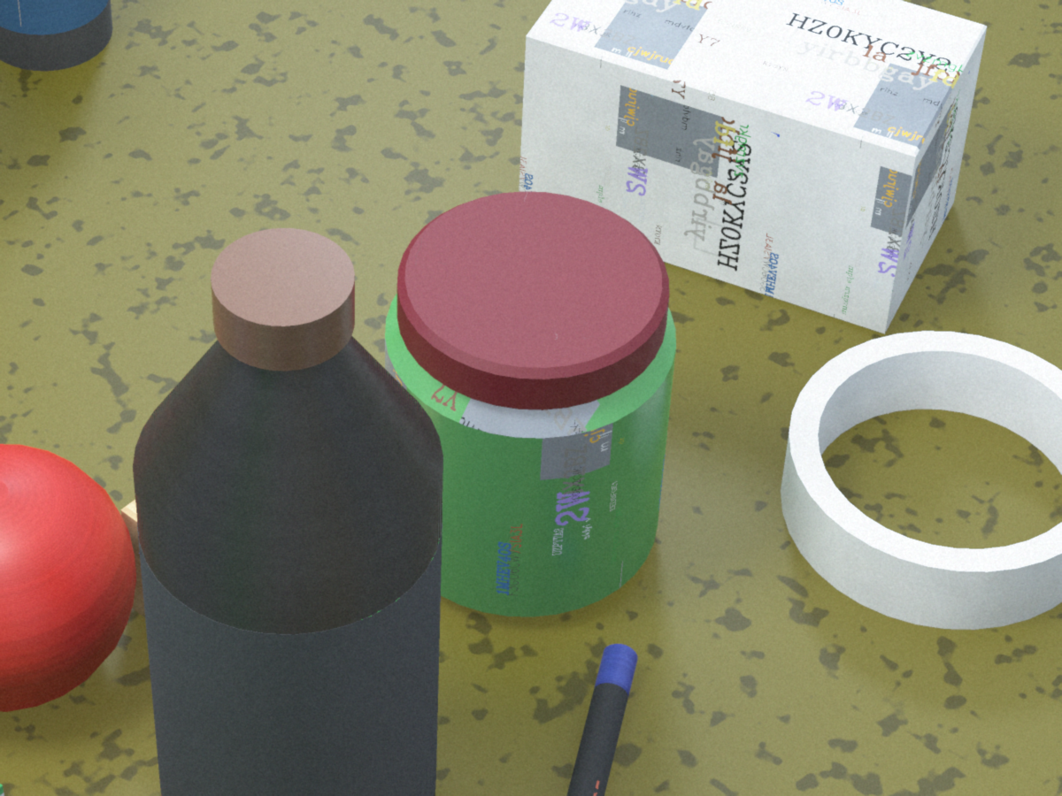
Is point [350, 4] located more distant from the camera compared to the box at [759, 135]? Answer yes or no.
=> Yes.
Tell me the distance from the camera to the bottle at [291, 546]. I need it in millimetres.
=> The estimated depth of the bottle at [291, 546] from the camera is 622 millimeters.
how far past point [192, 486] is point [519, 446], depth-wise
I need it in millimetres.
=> Point [519, 446] sits deeper in the scene than point [192, 486], by 108 millimeters.
